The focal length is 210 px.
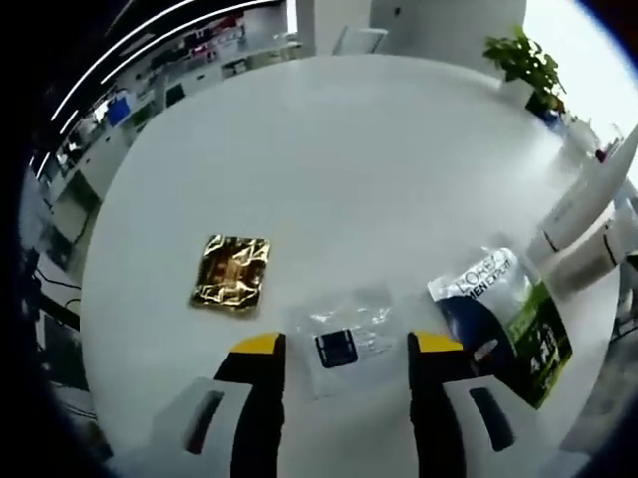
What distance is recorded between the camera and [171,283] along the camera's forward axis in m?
0.141

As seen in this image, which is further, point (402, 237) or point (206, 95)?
point (206, 95)

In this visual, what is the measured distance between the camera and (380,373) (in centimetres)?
11.2

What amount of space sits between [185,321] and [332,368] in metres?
0.119

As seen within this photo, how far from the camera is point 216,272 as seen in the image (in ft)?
0.482

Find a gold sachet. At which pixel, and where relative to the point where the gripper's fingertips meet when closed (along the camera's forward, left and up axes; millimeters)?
[231, 274], offset (22, 80, 28)

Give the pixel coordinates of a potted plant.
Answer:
[523, 60]

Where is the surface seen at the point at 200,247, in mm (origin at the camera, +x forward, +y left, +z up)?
(159, 124, -2)

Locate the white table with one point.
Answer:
(329, 159)

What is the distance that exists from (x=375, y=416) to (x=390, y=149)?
251 millimetres

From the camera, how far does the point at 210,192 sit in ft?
0.635

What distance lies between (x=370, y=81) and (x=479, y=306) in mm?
497

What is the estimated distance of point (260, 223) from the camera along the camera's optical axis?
0.170 metres

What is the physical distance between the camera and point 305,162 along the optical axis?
209 mm

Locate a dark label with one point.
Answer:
(344,339)

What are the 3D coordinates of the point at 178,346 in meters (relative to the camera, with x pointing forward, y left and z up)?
(0.115, 0.126, -0.079)

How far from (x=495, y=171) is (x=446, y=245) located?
0.545 feet

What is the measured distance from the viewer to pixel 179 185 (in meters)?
0.205

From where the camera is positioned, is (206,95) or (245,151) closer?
(245,151)

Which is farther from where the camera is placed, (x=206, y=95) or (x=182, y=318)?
(x=206, y=95)

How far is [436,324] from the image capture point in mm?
126
